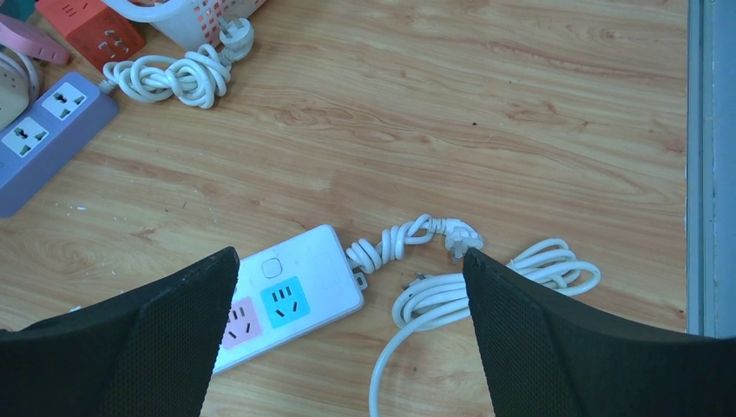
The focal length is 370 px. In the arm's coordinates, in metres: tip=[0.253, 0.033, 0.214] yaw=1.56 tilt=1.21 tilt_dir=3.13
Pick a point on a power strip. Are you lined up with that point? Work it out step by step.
Power strip: at (298, 290)
Spot straight below the gripper: (358, 300)
Gap right in the picture: about -0.050 m
Gap up in the picture: about 0.007 m
Picture right, in the arm's axes = (cos(yaw), sin(yaw)) = (cos(1.56), sin(1.56)) = (0.011, 1.000)
Picture up, in the arm's axes = (-sin(yaw), cos(yaw)) = (-1.000, 0.011)
Move = gap right * picture right + gap up * picture up = -0.050 * (0.011, 1.000) + 0.007 * (-1.000, 0.011) = (-0.008, -0.050) m
Target = tip + move = (0.253, 0.033) + (-0.008, -0.050) = (0.245, -0.017) m
Length of the move = sqrt((-0.008)^2 + (-0.050)^2) = 0.051 m
Lined up (within 0.02 m)? 0.051 >= 0.02, so no
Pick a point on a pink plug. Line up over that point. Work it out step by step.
Pink plug: at (23, 38)
Spot straight below the gripper: (358, 300)
Gap right in the picture: about -0.338 m
Gap up in the picture: about 0.254 m
Picture right, in the arm's axes = (cos(yaw), sin(yaw)) = (cos(1.56), sin(1.56)) = (0.011, 1.000)
Picture up, in the arm's axes = (-sin(yaw), cos(yaw)) = (-1.000, 0.011)
Move = gap right * picture right + gap up * picture up = -0.338 * (0.011, 1.000) + 0.254 * (-1.000, 0.011) = (-0.258, -0.335) m
Target = tip + move = (0.253, 0.033) + (-0.258, -0.335) = (-0.005, -0.302) m
Length of the move = sqrt((-0.258)^2 + (-0.335)^2) = 0.423 m
Lined up before the move (within 0.02 m)? 0.423 >= 0.02, so no
